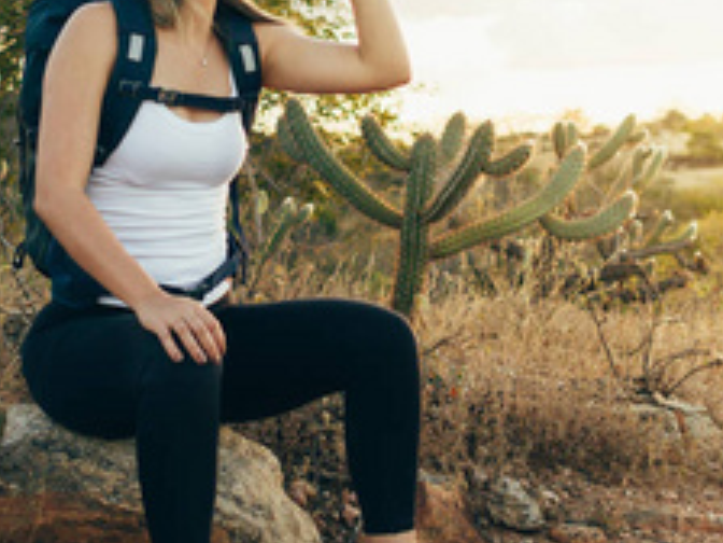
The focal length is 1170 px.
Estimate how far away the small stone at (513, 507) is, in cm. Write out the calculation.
Edge pixels: (482, 506), (541, 506)
Actual size ~ 19.4 cm
Apparent size = 541 - 482 = 59 px
Depth = focal length * actual size / apparent size = 1170 * 19.4 / 59 = 384.7 cm
